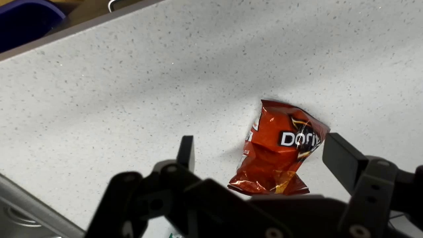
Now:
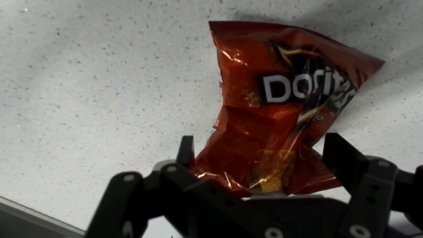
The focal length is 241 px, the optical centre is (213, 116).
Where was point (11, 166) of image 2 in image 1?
[66, 166]
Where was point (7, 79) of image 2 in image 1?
[121, 106]
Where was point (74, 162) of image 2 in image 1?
[123, 168]
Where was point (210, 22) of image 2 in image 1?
[261, 100]
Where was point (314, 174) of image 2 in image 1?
[299, 187]
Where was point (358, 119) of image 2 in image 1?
[313, 158]
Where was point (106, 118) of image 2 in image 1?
[170, 139]
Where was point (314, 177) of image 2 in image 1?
[299, 188]
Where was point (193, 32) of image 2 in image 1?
[250, 101]
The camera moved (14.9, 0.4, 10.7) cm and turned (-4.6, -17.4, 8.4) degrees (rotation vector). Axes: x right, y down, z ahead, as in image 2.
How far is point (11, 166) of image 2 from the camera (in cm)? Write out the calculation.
Same point in image 1: (66, 166)
Lens distortion: small
With the camera's turn undone = (66, 166) rotated by (4.6, 17.4, -8.4) degrees = (160, 155)
Shift in x = 160 - 11 = 149 px
Pixels from centre = 160 - 213 = -53 px
Depth = (focal length * move right - pixels from centre * move ahead) / shift = (241 * 14.9 - (-53) * 10.7) / 149 = (3590.9 - (-567.1)) / 149 = 4158 / 149 = 27.9 cm
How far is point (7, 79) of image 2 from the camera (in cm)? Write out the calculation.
Same point in image 1: (121, 106)
Lens distortion: small
With the camera's turn undone = (121, 106) rotated by (4.6, 17.4, -8.4) degrees = (196, 95)
Shift in x = 196 - 7 = 189 px
Pixels from centre = 196 - 213 = -17 px
Depth = (focal length * move right - pixels from centre * move ahead) / shift = (241 * 14.9 - (-17) * 10.7) / 189 = (3590.9 - (-181.9)) / 189 = 3772.8 / 189 = 20.0 cm
